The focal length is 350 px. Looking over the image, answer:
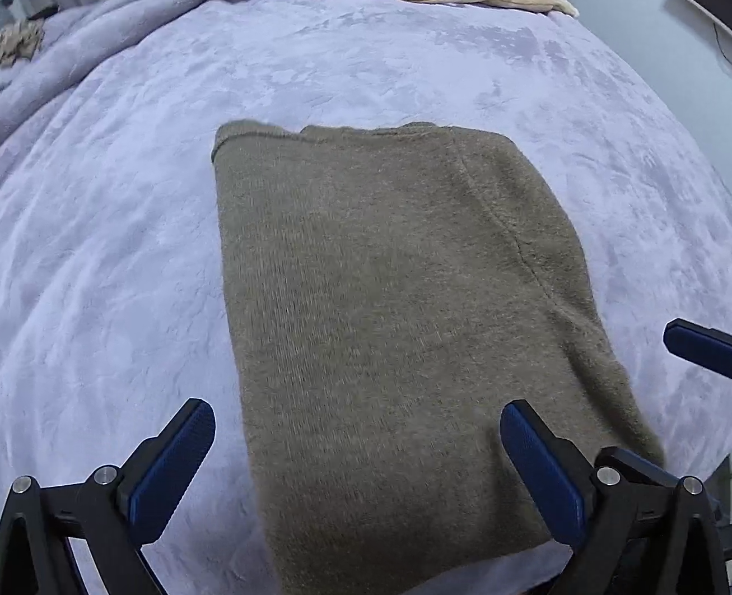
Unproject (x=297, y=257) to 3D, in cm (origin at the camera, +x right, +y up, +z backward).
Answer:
(-3.1, 1.8, -15.4)

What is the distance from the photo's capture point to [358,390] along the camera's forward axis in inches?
5.23

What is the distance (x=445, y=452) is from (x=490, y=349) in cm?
5.3

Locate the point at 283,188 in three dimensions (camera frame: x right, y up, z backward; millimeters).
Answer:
(-44, 59, -177)

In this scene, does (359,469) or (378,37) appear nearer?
(359,469)

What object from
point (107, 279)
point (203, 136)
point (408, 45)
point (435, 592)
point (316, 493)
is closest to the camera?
point (316, 493)

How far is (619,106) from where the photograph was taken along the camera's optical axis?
13.87 inches

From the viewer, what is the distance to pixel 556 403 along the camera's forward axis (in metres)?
0.139

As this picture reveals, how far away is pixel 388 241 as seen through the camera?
6.78 inches

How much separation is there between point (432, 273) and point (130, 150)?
30.2 centimetres

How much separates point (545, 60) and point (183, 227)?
0.537m

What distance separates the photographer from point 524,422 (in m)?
0.096

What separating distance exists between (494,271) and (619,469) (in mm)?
116

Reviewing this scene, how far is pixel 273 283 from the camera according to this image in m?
0.147

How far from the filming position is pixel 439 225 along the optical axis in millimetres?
184

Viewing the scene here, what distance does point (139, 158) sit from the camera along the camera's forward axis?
25.0 centimetres

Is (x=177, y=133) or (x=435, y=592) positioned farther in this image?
(x=177, y=133)

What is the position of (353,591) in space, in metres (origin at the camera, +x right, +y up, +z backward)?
(-0.004, -0.113, -0.098)

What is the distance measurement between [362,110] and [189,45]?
0.292 m

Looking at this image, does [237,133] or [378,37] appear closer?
[237,133]

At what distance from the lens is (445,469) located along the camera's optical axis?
0.396ft

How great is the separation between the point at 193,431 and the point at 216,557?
4.02 inches

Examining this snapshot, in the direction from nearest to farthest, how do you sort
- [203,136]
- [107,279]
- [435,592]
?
1. [435,592]
2. [107,279]
3. [203,136]
